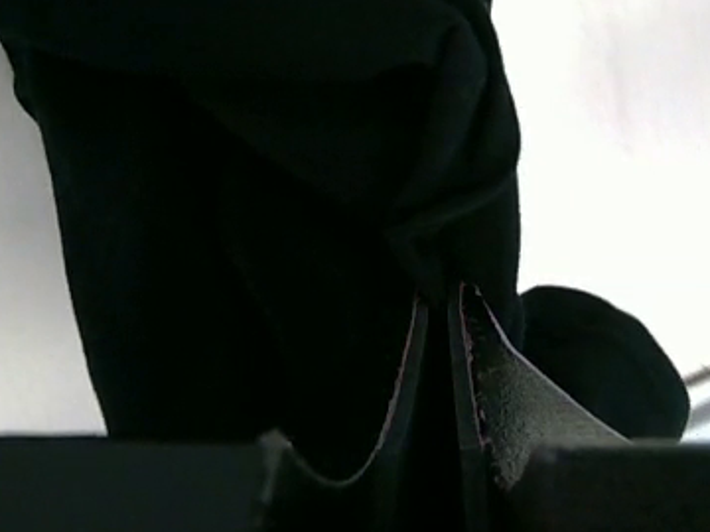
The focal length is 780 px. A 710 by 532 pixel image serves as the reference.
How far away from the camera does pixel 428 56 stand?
0.672 ft

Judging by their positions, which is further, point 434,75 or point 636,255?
point 636,255

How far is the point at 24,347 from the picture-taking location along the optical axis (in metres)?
0.28

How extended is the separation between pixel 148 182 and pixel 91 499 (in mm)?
190

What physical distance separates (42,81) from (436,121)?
0.11m

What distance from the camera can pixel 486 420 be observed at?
0.08 metres

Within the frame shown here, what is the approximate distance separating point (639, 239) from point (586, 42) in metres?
0.08

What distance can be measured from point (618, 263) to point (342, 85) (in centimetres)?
15.9

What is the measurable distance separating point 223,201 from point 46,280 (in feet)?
0.30

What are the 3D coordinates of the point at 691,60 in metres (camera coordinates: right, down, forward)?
(0.134, -0.082, 0.298)

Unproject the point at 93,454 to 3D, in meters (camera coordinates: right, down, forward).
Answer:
(-0.012, 0.008, 0.037)

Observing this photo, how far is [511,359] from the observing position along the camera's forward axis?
0.342 ft

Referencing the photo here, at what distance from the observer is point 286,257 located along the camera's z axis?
0.21 meters

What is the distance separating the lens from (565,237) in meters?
0.30

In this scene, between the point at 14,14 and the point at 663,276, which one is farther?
the point at 663,276

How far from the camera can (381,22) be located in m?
0.20

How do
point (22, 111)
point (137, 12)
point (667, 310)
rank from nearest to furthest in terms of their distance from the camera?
point (137, 12), point (22, 111), point (667, 310)

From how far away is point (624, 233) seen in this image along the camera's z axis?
308 mm

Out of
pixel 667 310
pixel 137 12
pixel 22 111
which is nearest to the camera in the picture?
pixel 137 12

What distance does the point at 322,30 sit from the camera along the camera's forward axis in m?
0.20

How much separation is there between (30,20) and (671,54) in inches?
8.97

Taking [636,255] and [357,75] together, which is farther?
[636,255]

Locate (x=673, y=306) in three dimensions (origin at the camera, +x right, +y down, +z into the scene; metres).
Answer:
(0.133, 0.018, 0.320)
